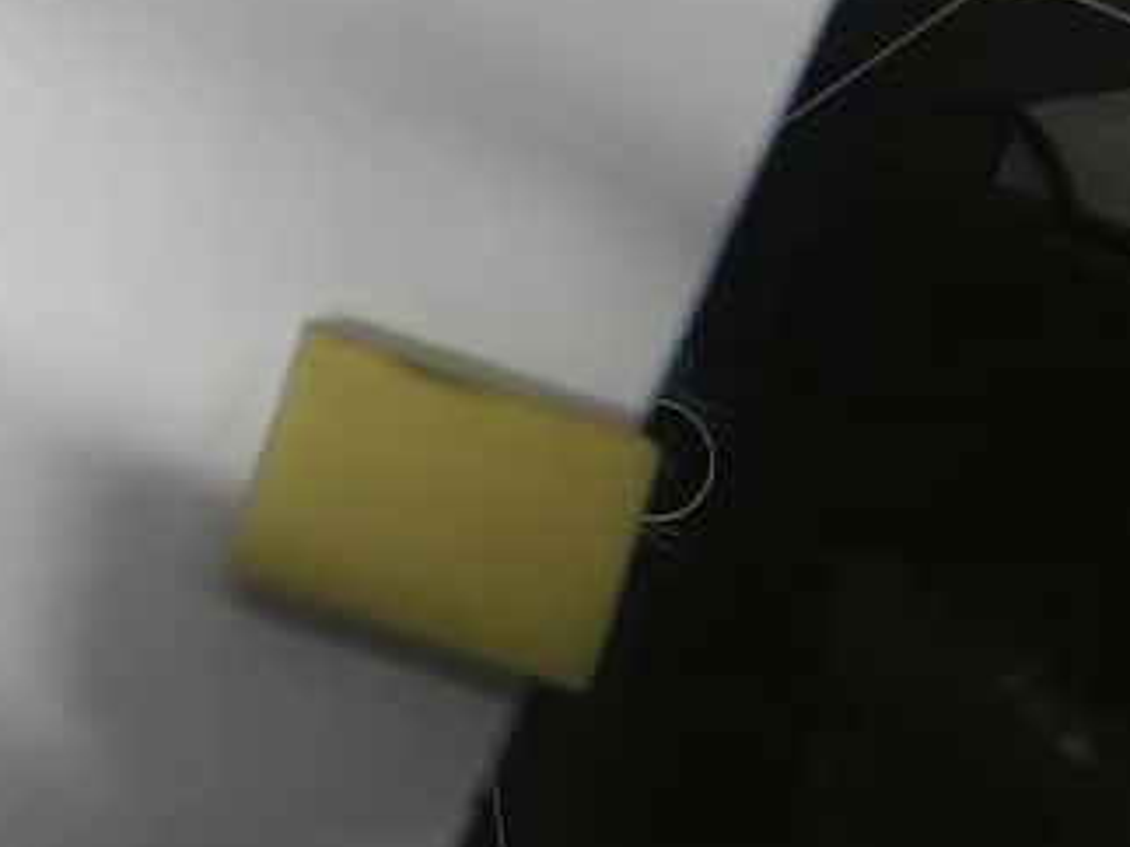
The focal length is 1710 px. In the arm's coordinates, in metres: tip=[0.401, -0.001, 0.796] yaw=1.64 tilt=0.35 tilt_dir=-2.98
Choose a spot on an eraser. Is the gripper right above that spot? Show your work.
Eraser: at (449, 505)
Spot straight below the gripper: (351, 604)
Gap right in the image ≈ 0.009 m
Gap up in the image ≈ 0.008 m
Image right, in the arm's axes = (cos(yaw), sin(yaw)) = (cos(1.64), sin(1.64)) = (-0.069, 0.998)
Image up, in the arm's axes = (-sin(yaw), cos(yaw)) = (-0.998, -0.069)
Move = gap right × image right + gap up × image up = 0.009 × (-0.069, 0.998) + 0.008 × (-0.998, -0.069) = (-0.009, 0.008) m
Target = tip + move = (0.401, -0.001) + (-0.009, 0.008) = (0.392, 0.007) m
Length of the move = √((-0.009)² + 0.008²) = 0.012 m
Lined up (within 0.02 m)? 0.012 < 0.02, so yes
